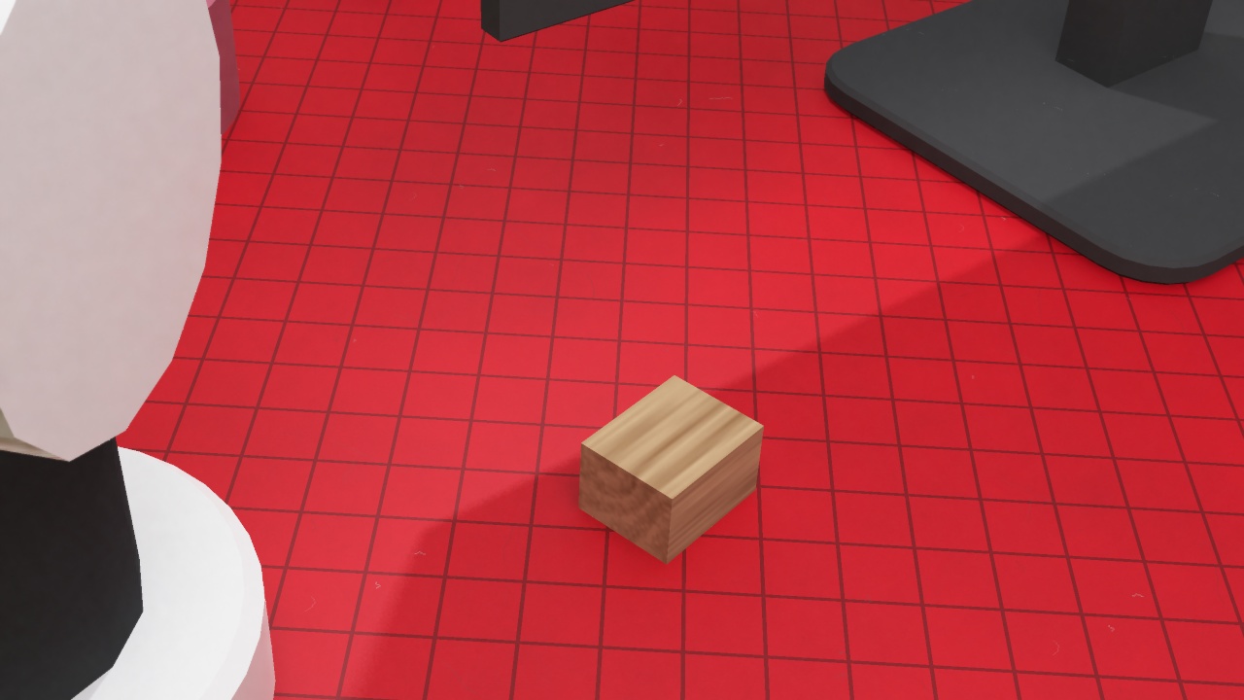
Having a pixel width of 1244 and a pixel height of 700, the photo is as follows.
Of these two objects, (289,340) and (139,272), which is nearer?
(139,272)

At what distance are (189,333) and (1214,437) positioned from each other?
0.298 meters

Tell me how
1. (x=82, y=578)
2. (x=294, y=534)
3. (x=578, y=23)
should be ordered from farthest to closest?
(x=578, y=23)
(x=294, y=534)
(x=82, y=578)

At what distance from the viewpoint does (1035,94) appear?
0.596 meters

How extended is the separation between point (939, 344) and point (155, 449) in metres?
0.230

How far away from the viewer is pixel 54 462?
299 millimetres

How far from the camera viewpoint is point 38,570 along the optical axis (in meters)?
0.306

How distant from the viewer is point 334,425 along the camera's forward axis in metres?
0.451

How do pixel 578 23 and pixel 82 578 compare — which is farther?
pixel 578 23

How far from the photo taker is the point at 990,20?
641mm

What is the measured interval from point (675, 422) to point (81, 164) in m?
0.200

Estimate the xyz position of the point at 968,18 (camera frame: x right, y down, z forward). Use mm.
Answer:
(136, -130, 641)

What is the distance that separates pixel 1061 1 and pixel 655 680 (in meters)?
0.388

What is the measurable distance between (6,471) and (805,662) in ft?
0.631

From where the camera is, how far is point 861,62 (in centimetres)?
60.9

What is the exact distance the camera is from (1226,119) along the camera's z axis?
23.15 inches

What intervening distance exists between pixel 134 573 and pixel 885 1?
43.7 centimetres

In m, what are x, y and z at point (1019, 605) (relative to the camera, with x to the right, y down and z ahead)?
(0.100, 0.064, 0.410)

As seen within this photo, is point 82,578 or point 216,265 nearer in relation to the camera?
point 82,578

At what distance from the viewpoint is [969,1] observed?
0.653 m

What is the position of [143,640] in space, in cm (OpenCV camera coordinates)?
(-10.1, 6.1, 34.3)

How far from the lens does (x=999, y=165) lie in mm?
556

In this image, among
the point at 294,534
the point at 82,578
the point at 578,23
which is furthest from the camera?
the point at 578,23
